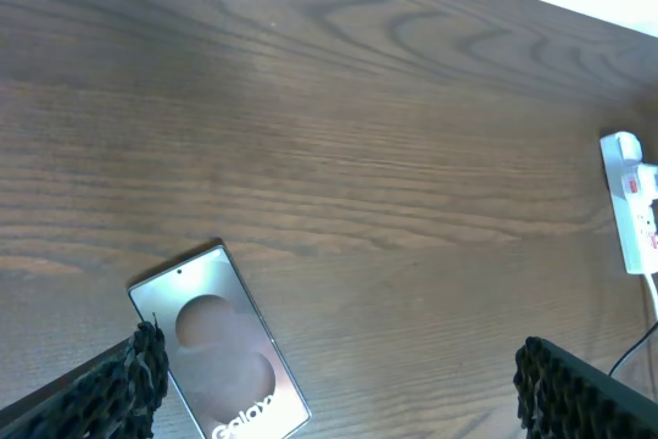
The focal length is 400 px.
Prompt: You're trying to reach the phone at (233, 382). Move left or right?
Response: Left, I think.

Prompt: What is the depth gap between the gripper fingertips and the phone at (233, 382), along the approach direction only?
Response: Approx. 0.150 meters.

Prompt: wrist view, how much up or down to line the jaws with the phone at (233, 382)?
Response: Around 0.177 meters down, I think.

